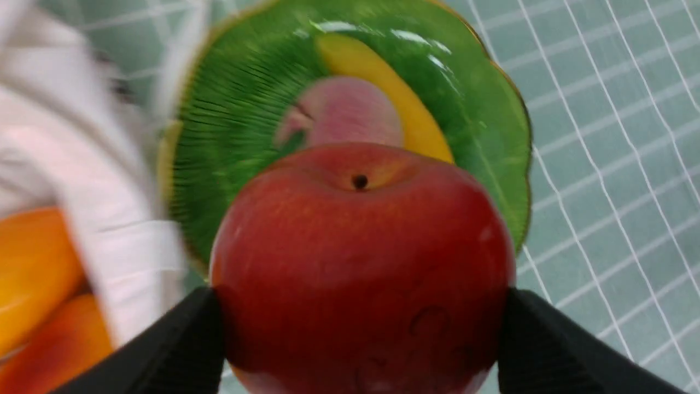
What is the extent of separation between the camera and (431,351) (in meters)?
0.102

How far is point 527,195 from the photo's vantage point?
34.7 cm

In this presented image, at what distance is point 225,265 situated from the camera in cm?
11.0

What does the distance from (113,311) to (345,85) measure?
167 millimetres

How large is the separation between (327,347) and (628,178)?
1.349ft

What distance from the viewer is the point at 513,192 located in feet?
1.153

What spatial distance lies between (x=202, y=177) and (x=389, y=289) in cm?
23.5

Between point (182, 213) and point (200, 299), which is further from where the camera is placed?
point (182, 213)

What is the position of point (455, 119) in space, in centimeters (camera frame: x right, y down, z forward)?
(7.8, -6.3, 37.5)

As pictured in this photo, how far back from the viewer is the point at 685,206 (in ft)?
1.456

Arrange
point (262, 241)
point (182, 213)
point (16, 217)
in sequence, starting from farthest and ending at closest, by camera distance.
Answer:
point (182, 213)
point (16, 217)
point (262, 241)

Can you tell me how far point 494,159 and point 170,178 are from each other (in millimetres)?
224

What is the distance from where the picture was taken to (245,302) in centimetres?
10.5

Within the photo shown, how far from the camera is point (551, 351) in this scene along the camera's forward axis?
92 millimetres

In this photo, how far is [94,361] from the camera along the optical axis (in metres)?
0.215

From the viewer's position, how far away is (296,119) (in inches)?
11.13

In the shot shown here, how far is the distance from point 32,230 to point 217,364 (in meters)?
0.174

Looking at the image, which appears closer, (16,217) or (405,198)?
(405,198)

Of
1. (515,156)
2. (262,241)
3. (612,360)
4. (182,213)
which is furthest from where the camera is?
(515,156)

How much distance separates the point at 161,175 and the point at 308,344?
0.200 meters

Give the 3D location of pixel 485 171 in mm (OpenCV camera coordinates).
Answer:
(99, -23, 364)

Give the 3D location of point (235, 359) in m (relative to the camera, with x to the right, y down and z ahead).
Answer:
(-0.026, 0.035, 0.112)

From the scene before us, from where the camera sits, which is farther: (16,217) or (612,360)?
(16,217)
